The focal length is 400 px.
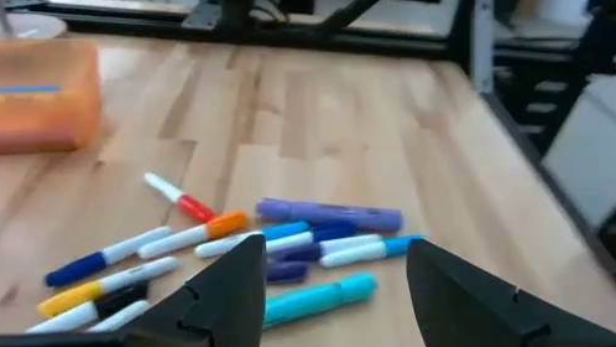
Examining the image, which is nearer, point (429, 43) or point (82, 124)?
point (82, 124)

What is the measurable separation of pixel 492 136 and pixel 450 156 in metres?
0.084

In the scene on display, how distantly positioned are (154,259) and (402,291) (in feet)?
0.603

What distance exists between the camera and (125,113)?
44.9 cm

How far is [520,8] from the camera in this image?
11.530ft

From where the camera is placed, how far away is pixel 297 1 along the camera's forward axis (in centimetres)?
92.8

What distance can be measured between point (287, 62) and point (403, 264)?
0.384 metres

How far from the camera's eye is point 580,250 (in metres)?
0.342

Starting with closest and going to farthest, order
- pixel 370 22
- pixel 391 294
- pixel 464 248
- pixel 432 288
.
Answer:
pixel 432 288 < pixel 391 294 < pixel 464 248 < pixel 370 22

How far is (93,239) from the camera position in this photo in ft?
0.990

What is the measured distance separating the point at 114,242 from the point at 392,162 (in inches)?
10.66

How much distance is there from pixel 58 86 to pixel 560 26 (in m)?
4.092

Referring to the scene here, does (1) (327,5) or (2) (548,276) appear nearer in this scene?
(2) (548,276)

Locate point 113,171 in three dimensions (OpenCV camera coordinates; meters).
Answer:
(-0.181, -0.002, 0.369)

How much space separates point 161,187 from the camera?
344mm

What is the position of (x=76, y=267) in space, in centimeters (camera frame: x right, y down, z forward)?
(-15.9, 6.4, 26.9)

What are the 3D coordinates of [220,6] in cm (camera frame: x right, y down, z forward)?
(-14.8, -28.2, 68.5)

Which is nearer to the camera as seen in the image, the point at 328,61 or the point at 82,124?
the point at 82,124

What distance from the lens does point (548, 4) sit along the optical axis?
11.824ft

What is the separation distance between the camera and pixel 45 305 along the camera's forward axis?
0.243 metres

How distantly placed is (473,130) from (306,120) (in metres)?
0.205

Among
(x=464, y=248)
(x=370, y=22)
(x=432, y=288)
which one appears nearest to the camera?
(x=432, y=288)

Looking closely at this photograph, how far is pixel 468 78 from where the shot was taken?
0.613m
